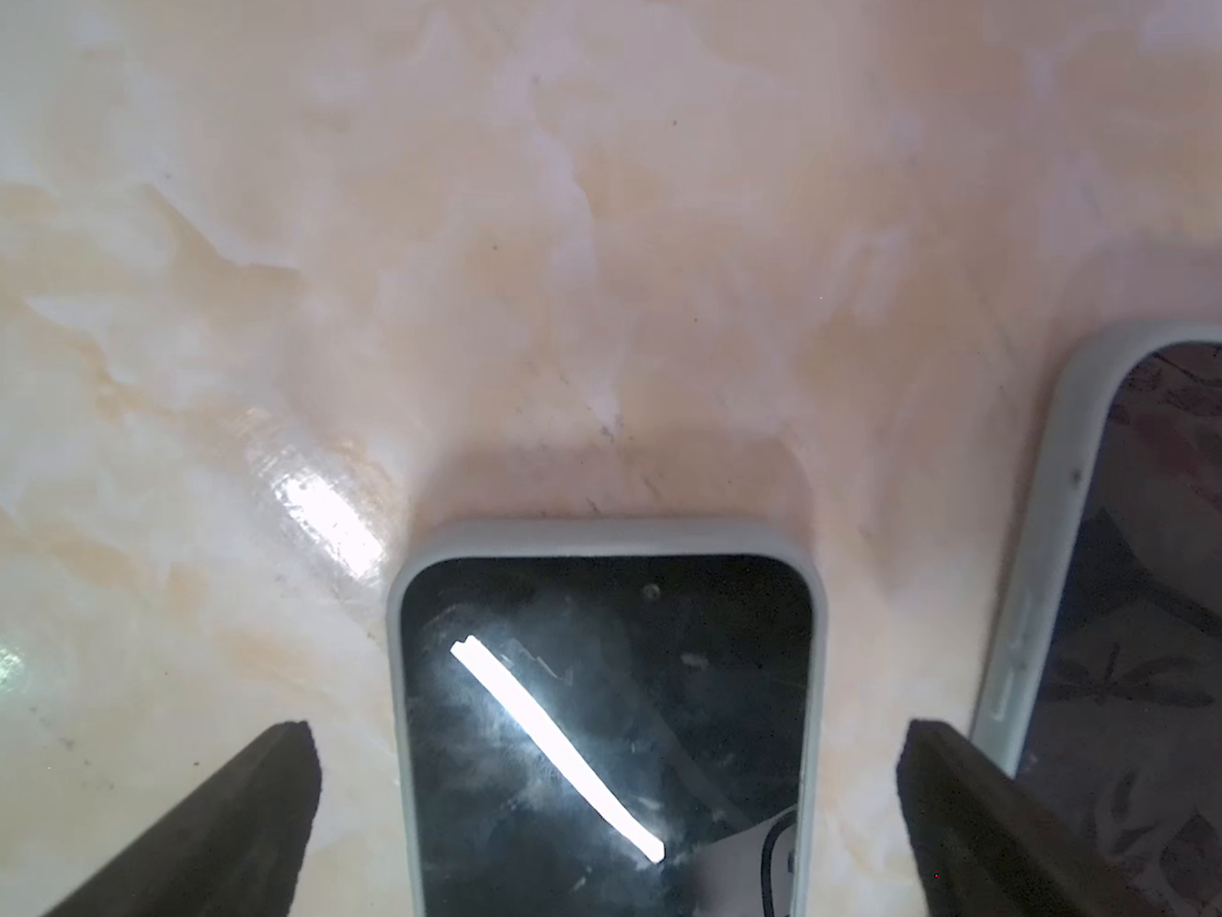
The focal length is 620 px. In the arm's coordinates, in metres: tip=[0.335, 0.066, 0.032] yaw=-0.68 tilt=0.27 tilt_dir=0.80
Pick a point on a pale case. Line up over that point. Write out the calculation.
Pale case: pixel (604, 536)
Going straight down, the gripper lands at: (600, 690)
Error right in the image ≈ 0.001 m
Error up in the image ≈ 0.027 m
Image right, in the arm's axes = (cos(yaw), sin(yaw)) = (cos(-0.68), sin(-0.68)) = (0.778, -0.629)
Image up, in the arm's axes = (-sin(yaw), cos(yaw)) = (0.629, 0.778)
Move = error right * image right + error up * image up = 0.001 * (0.778, -0.629) + 0.027 * (0.629, 0.778) = (0.018, 0.020) m
Target = tip + move = (0.335, 0.066) + (0.018, 0.020) = (0.353, 0.086) m
Distance to move = sqrt(0.018^2 + 0.020^2) = 0.027 m
Lined up before moving (within 0.02 m)? 0.027 >= 0.02, so no
